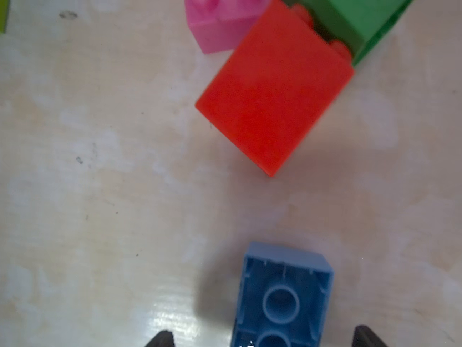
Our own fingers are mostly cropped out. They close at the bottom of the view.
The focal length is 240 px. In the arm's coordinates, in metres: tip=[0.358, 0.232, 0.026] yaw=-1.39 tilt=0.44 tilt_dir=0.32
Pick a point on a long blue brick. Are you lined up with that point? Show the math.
Long blue brick: pixel (282, 308)
Going straight down, the gripper lands at: (264, 343)
Gap right in the picture ≈ 0.007 m
Gap up in the picture ≈ 0.014 m
Picture right, in the arm's axes = (cos(yaw), sin(yaw)) = (cos(-1.39), sin(-1.39)) = (0.180, -0.984)
Picture up, in the arm's axes = (-sin(yaw), cos(yaw)) = (0.984, 0.180)
Move = gap right · picture right + gap up · picture up = 0.007 · (0.180, -0.984) + 0.014 · (0.984, 0.180) = (0.015, -0.004) m
Target = tip + move = (0.358, 0.232) + (0.015, -0.004) = (0.373, 0.228) m
Distance to move = √(0.015² + (-0.004)²) = 0.016 m
Lined up (within 0.02 m)? 0.016 < 0.02, so yes
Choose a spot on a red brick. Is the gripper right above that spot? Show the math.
Red brick: pixel (275, 92)
Going straight down, the gripper lands at: (264, 343)
Gap right in the picture ≈ 0.003 m
Gap up in the picture ≈ 0.084 m
Picture right, in the arm's axes = (cos(yaw), sin(yaw)) = (cos(-1.39), sin(-1.39)) = (0.180, -0.984)
Picture up, in the arm's axes = (-sin(yaw), cos(yaw)) = (0.984, 0.180)
Move = gap right · picture right + gap up · picture up = 0.003 · (0.180, -0.984) + 0.084 · (0.984, 0.180) = (0.083, 0.012) m
Target = tip + move = (0.358, 0.232) + (0.083, 0.012) = (0.441, 0.244) m
Distance to move = √(0.083² + 0.012²) = 0.084 m
Lined up (within 0.02 m)? 0.084 ≥ 0.02, so no
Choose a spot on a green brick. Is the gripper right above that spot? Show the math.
Green brick: pixel (359, 21)
Going straight down, the gripper lands at: (264, 343)
Gap right in the picture ≈ 0.028 m
Gap up in the picture ≈ 0.102 m
Picture right, in the arm's axes = (cos(yaw), sin(yaw)) = (cos(-1.39), sin(-1.39)) = (0.180, -0.984)
Picture up, in the arm's axes = (-sin(yaw), cos(yaw)) = (0.984, 0.180)
Move = gap right · picture right + gap up · picture up = 0.028 · (0.180, -0.984) + 0.102 · (0.984, 0.180) = (0.105, -0.009) m
Target = tip + move = (0.358, 0.232) + (0.105, -0.009) = (0.463, 0.223) m
Distance to move = √(0.105² + (-0.009)²) = 0.105 m
Lined up (within 0.02 m)? 0.105 ≥ 0.02, so no
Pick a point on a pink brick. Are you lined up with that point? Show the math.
Pink brick: pixel (222, 25)
Going straight down, the gripper lands at: (264, 343)
Gap right in the picture ≈ -0.016 m
Gap up in the picture ≈ 0.111 m
Picture right, in the arm's axes = (cos(yaw), sin(yaw)) = (cos(-1.39), sin(-1.39)) = (0.180, -0.984)
Picture up, in the arm's axes = (-sin(yaw), cos(yaw)) = (0.984, 0.180)
Move = gap right · picture right + gap up · picture up = -0.016 · (0.180, -0.984) + 0.111 · (0.984, 0.180) = (0.106, 0.036) m
Target = tip + move = (0.358, 0.232) + (0.106, 0.036) = (0.464, 0.268) m
Distance to move = √(0.106² + 0.036²) = 0.112 m
Lined up (within 0.02 m)? 0.112 ≥ 0.02, so no
